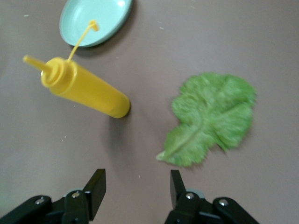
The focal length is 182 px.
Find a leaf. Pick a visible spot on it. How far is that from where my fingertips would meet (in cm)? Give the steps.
Where the fingertips would meet: pixel (138, 178), depth ≈ 16.4 cm
Leaf: pixel (210, 117), depth ≈ 26.6 cm
Ahead = object depth - fingertip depth = 26.6 - 16.4 = 10.2 cm
Right of the fingertips ≈ 9.9 cm
Down from the fingertips ≈ -5.3 cm
Straight-line distance = √(ahead² + right² + down²) = √(10.2² + 9.9² + (-5.3)²) = 15.2 cm
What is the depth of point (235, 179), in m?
0.242
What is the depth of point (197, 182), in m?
0.259
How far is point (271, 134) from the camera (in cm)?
24.0
